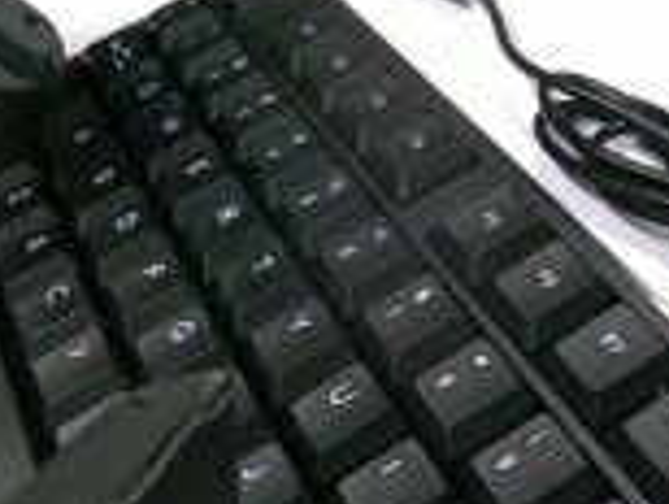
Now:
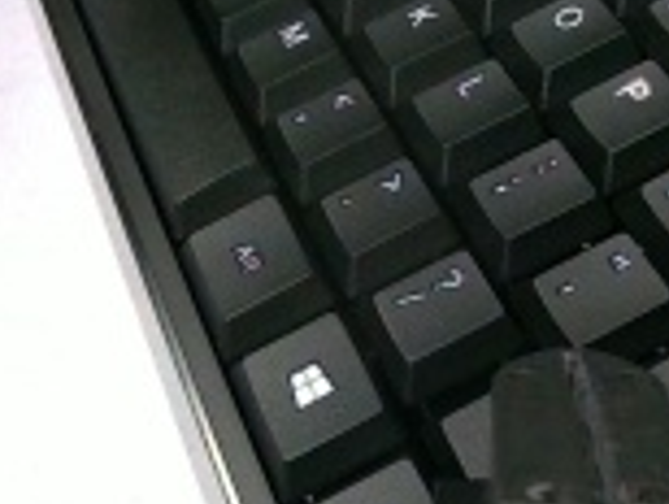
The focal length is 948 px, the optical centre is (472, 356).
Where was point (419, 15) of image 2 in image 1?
out of view
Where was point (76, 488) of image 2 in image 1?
out of view
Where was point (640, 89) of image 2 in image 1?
out of view
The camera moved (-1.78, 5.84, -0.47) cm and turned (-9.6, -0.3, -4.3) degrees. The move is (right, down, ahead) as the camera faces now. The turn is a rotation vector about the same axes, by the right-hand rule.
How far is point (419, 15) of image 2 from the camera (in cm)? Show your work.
Match in image 1: out of view, so can't triangulate
Estimated depth: about 15.0 cm
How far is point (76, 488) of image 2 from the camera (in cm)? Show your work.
Match in image 1: out of view, so can't triangulate
Estimated depth: about 14.0 cm
